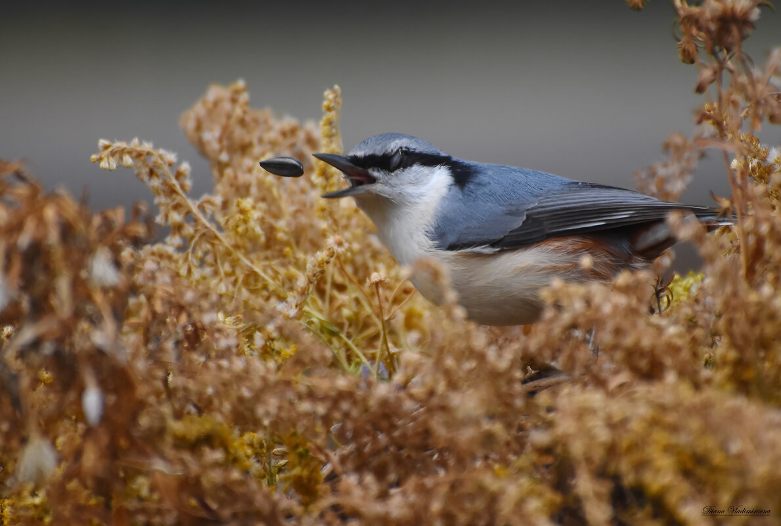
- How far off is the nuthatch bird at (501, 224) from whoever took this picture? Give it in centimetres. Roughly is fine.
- 35 centimetres
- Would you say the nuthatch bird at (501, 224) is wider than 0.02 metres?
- Yes
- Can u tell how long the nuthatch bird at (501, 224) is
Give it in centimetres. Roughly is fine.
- 13 centimetres
